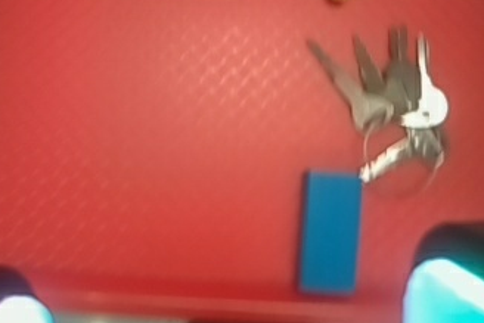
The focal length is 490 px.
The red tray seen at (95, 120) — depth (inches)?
10.7 inches
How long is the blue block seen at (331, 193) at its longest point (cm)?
6.1 centimetres
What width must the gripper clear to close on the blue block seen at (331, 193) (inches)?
1.2 inches
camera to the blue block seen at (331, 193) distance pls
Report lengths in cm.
25.5 centimetres
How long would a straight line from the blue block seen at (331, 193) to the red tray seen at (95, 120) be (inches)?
5.3 inches
